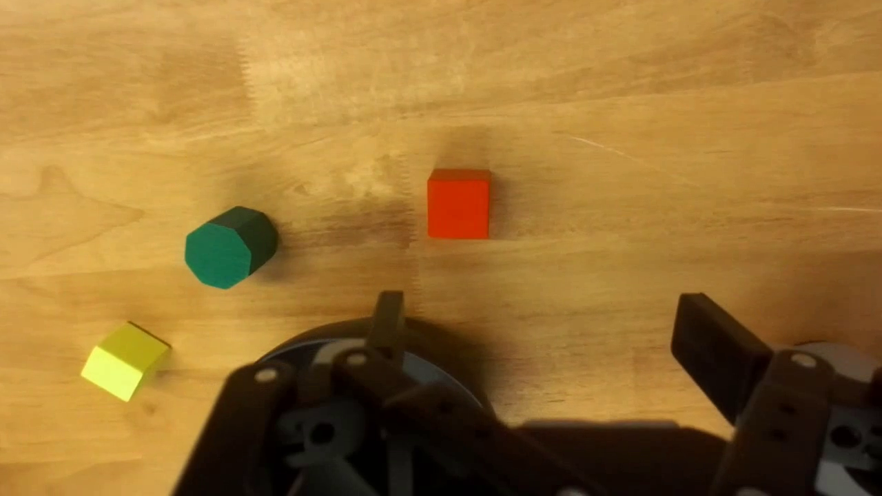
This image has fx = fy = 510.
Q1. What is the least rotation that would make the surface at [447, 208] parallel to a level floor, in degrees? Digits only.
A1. 2

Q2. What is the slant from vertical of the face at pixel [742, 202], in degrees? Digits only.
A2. 90

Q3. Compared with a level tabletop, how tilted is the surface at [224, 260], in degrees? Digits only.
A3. 2

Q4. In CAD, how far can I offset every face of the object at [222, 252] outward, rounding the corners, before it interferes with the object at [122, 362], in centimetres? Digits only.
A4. 8.8

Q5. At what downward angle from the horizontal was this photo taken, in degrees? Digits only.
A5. 70

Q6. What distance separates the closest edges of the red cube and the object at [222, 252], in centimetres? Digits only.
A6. 9.5

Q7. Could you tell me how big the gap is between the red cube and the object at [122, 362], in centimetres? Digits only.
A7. 20.3

